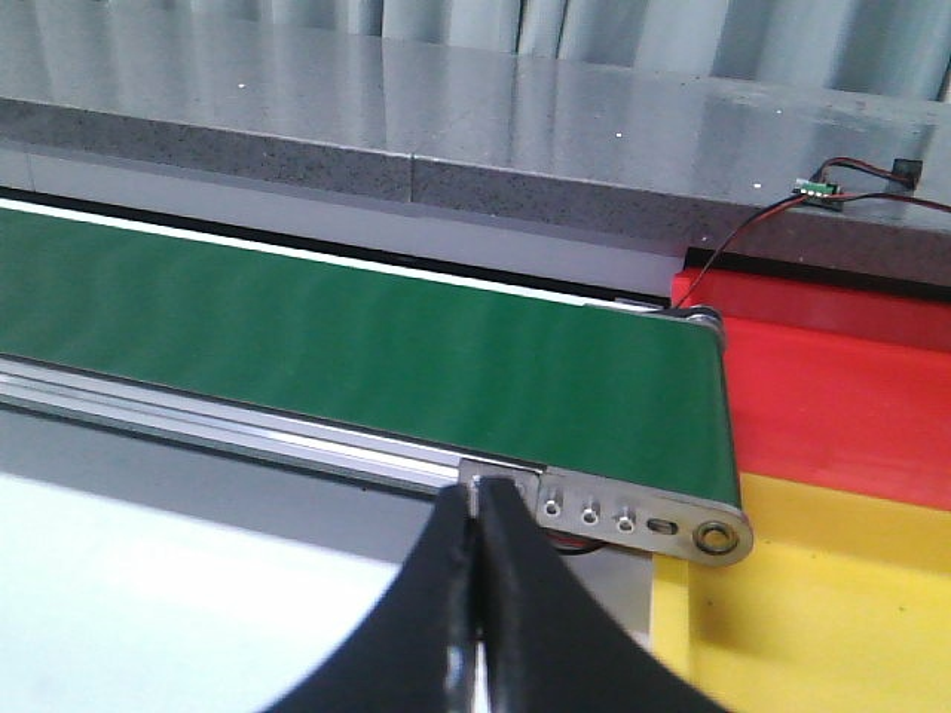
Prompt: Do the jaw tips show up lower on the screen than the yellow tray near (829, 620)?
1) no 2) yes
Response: 1) no

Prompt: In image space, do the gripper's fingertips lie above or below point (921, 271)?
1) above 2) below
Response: 2) below

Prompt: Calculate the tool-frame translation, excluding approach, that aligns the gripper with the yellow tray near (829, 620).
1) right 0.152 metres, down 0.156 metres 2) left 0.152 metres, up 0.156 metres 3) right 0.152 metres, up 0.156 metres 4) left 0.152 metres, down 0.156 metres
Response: 1) right 0.152 metres, down 0.156 metres

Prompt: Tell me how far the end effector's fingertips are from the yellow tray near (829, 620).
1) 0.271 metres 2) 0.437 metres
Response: 1) 0.271 metres

